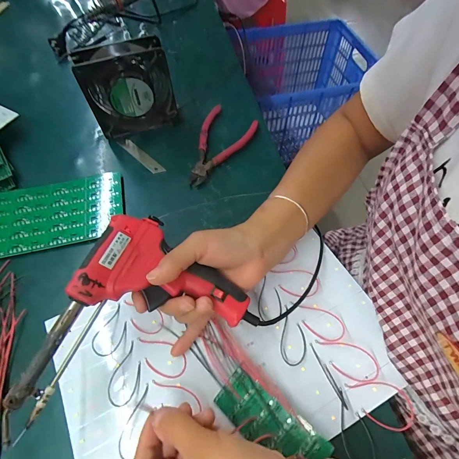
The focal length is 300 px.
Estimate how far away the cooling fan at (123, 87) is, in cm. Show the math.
Edges: (113, 43), (135, 133)
Real size parallel to the image plane: about 13.8 cm
Apparent size = sqrt((135 - 113)^2 + (133 - 43)^2) = 93 px
Distance from the camera = focal length * real size / apparent size = 300 * 13.8 / 93 = 44.5 cm
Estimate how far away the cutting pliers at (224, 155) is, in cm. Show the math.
Edges: (221, 109), (190, 185)
Real size parallel to the image plane: about 12.5 cm
Apparent size = sqrt((221 - 190)^2 + (185 - 109)^2) = 82 px
Distance from the camera = focal length * real size / apparent size = 300 * 12.5 / 82 = 45.7 cm
